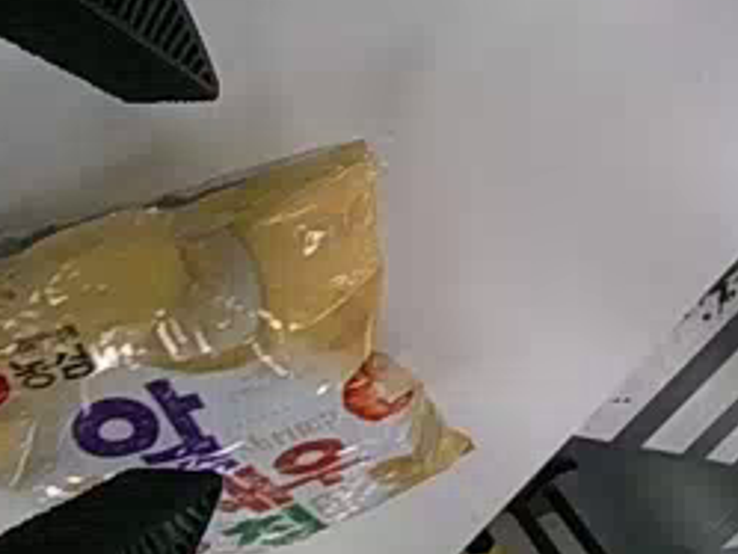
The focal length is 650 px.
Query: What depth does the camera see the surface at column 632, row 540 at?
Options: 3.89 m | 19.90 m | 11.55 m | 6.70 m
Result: 3.89 m
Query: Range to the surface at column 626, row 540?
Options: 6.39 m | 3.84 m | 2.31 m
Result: 3.84 m
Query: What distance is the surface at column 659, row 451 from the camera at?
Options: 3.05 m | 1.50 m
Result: 3.05 m
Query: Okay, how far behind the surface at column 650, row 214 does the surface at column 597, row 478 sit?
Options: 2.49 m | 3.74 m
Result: 2.49 m
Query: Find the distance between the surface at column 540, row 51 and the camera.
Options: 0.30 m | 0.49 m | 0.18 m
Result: 0.30 m
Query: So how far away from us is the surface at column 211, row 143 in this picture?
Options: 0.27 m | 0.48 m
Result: 0.27 m
